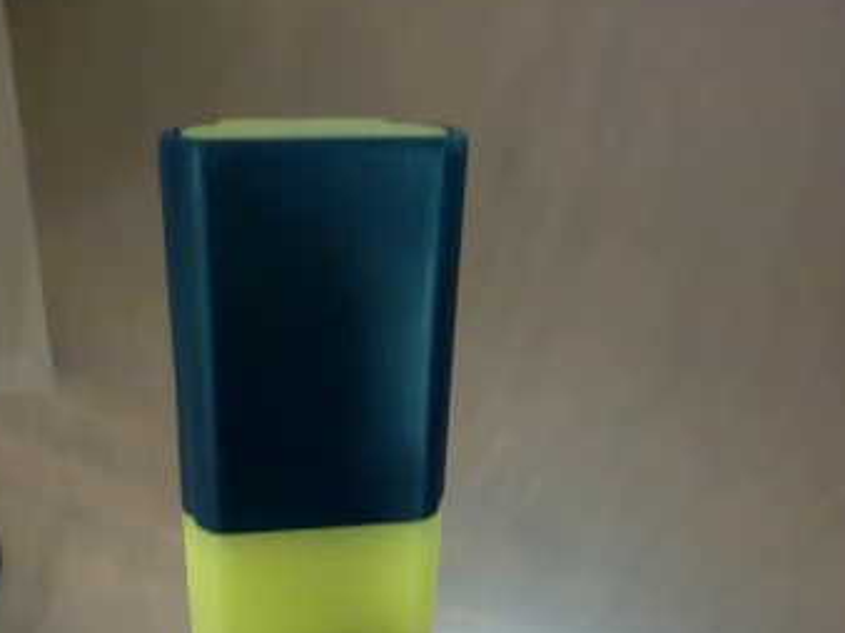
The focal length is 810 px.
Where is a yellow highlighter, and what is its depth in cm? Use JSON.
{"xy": [312, 203], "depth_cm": 6.3}
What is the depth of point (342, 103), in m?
0.278
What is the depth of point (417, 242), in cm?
6.5
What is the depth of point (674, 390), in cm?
29.5
